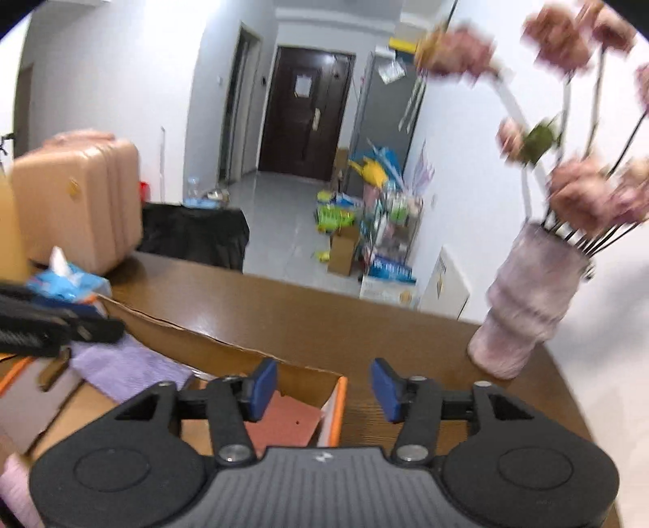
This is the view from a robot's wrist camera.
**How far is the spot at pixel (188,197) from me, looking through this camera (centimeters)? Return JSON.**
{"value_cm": 261.9}

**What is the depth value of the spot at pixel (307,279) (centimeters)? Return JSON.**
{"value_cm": 204.3}

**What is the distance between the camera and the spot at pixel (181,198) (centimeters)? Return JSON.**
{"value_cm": 250.7}

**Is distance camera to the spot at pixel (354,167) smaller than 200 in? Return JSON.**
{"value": true}

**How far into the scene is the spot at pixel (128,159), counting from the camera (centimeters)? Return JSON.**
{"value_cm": 40.0}

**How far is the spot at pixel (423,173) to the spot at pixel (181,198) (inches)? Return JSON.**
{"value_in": 83.9}

